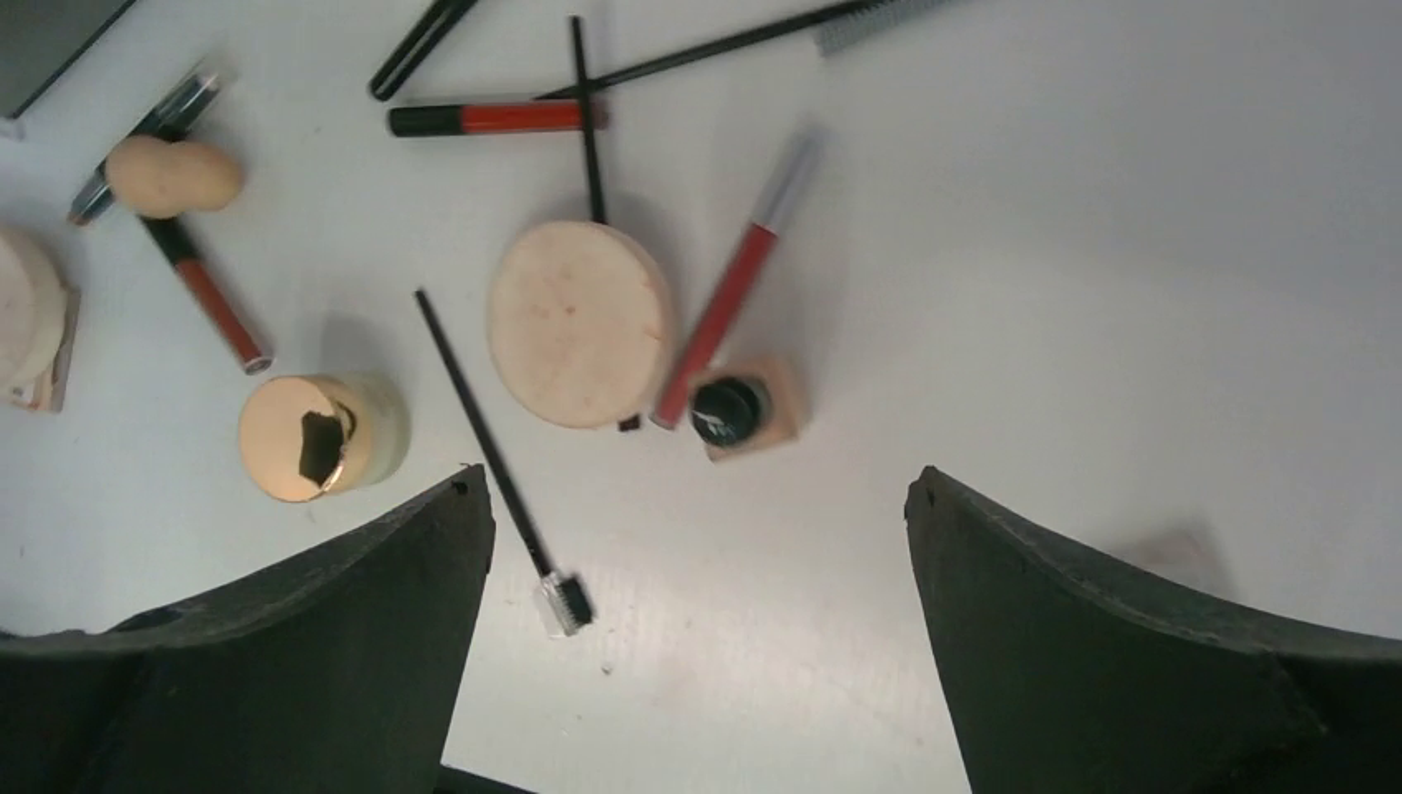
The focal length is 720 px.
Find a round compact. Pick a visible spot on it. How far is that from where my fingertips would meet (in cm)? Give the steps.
Where the fingertips would meet: at (699, 478), depth: about 14.9 cm
Round compact: at (581, 334), depth: about 29.9 cm
Forward = object depth - fingertip depth = 29.9 - 14.9 = 15.0 cm
Right of the fingertips: about -5.1 cm
Down from the fingertips: about -4.3 cm
Distance = sqrt(forward^2 + right^2 + down^2) = sqrt(15.0^2 + (-5.1)^2 + (-4.3)^2) = 16.4 cm
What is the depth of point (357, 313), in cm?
34.6
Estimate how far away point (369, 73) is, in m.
0.337
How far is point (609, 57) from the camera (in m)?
0.310
